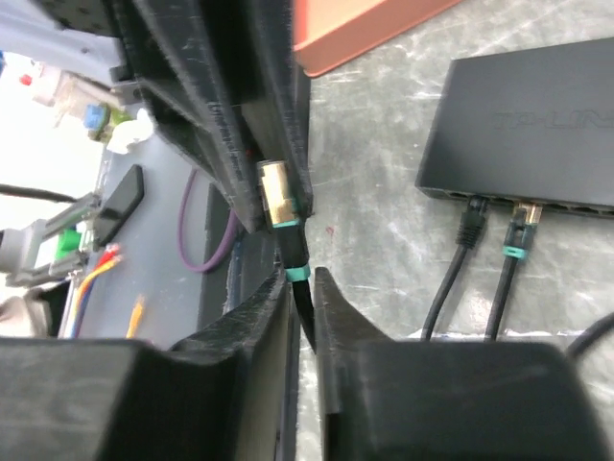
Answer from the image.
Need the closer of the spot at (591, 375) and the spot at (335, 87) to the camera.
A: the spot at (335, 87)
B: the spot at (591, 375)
B
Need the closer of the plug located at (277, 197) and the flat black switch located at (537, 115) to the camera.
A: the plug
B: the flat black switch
A
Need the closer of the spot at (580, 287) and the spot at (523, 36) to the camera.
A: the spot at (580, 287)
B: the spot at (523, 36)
A
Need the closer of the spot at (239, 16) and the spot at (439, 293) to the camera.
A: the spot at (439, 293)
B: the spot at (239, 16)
B
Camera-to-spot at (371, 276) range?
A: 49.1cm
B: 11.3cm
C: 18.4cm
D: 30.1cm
D
